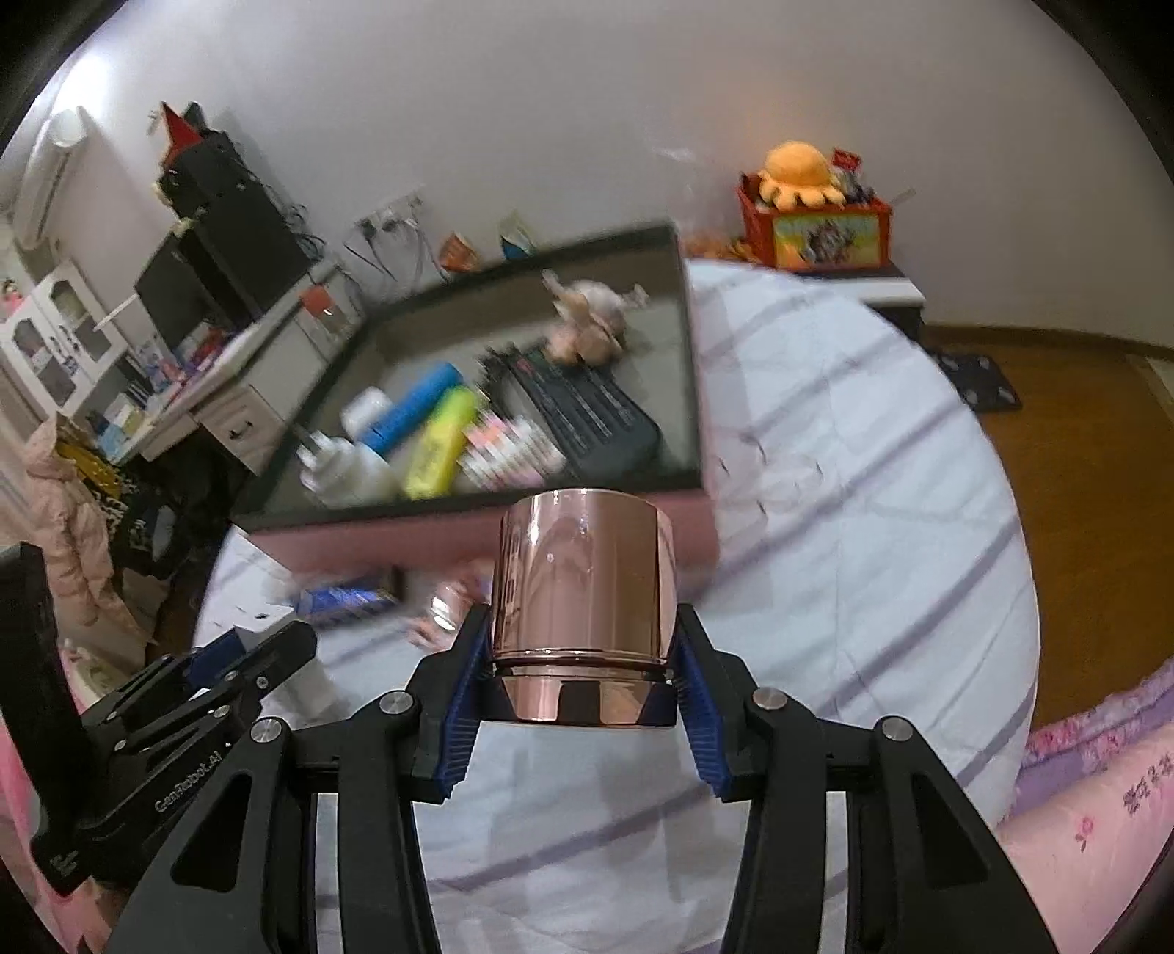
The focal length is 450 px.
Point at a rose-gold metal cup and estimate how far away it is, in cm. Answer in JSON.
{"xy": [585, 588], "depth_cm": 9.9}
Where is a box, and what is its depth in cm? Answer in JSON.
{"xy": [800, 240], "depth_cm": 75.5}
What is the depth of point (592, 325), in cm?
23.9
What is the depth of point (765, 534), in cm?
17.8
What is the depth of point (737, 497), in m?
0.194
